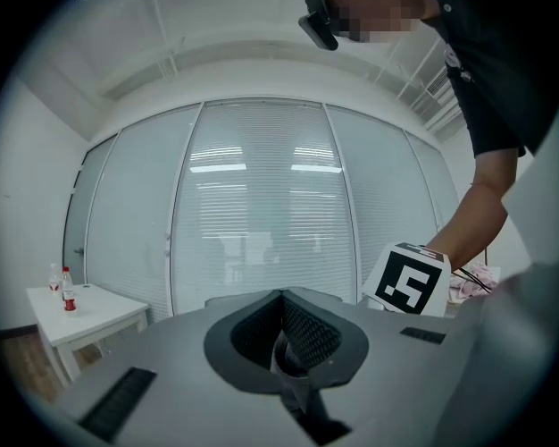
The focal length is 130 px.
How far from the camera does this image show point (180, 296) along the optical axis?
0.616 meters

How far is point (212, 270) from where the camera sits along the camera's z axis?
0.666 m

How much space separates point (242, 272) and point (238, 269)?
0.024m

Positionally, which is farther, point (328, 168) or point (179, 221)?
point (328, 168)

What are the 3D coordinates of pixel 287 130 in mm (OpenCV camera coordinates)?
(54, -693, 881)

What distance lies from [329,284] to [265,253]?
402mm

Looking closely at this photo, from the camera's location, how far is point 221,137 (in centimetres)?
82.8

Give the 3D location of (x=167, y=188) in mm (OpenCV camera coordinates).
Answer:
(-725, -228, 714)

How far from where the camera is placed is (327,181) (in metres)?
0.820

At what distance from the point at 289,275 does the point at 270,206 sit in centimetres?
40.1

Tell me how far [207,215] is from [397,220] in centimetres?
130.4

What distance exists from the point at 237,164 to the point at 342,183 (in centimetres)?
68.9

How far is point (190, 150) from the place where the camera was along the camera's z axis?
78.7 centimetres

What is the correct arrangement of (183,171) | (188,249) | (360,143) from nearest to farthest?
(188,249), (183,171), (360,143)

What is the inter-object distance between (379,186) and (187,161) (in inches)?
54.27

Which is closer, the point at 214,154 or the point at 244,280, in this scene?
the point at 244,280

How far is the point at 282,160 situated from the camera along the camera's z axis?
82.3 cm

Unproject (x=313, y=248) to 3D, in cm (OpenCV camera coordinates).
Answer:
(19.2, 14.3, 73.3)

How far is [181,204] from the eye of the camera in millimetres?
713

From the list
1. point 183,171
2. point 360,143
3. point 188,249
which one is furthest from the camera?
point 360,143

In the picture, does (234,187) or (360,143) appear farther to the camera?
(360,143)

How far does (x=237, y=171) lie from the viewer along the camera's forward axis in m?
0.784

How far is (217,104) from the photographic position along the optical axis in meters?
0.898
